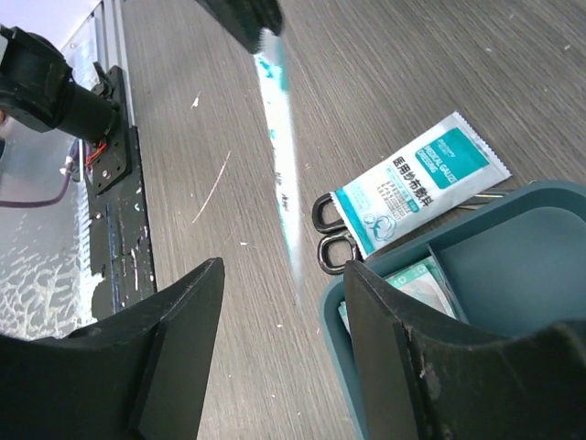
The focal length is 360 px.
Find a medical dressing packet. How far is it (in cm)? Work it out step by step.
Position in the image: (449, 165)
Opposite edges: (345, 221), (485, 143)
Span in pixels = sqrt((485 - 345)^2 + (221 - 143)^2) = 160 px
Actual span: about 10.0 cm
Depth = focal length * actual span / span in pixels = 360 * 10.0 / 160 = 22.5 cm
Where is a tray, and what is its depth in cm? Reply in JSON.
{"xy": [509, 260], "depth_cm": 19.9}
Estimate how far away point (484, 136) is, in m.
0.224
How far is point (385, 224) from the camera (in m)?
0.235
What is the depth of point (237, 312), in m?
0.296
